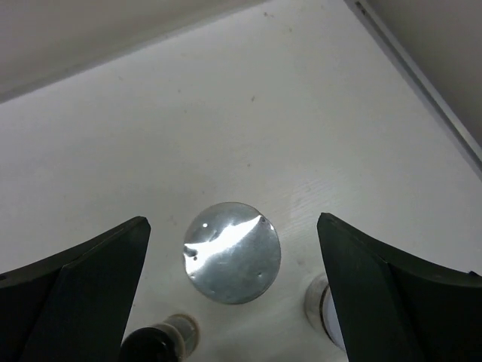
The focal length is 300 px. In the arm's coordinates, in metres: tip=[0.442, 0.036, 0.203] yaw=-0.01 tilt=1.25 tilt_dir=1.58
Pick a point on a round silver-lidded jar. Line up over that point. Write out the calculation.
Round silver-lidded jar: pixel (233, 253)
Going straight down, the gripper lands at: (236, 231)
Offset right in the picture ≈ -0.002 m
Offset up in the picture ≈ -0.012 m
Picture right, in the arm's axes = (cos(yaw), sin(yaw)) = (cos(-0.01), sin(-0.01)) = (1.000, -0.010)
Picture up, in the arm's axes = (-sin(yaw), cos(yaw)) = (0.010, 1.000)
Move = offset right * picture right + offset up * picture up = -0.002 * (1.000, -0.010) + (-0.012) * (0.010, 1.000) = (-0.002, -0.012) m
Goal = tip + move = (0.442, 0.036) + (-0.002, -0.012) = (0.440, 0.024) m
Length of the move = sqrt((-0.002)^2 + (-0.012)^2) = 0.012 m
Lined up before moving (within 0.02 m)? 0.012 < 0.02, so yes
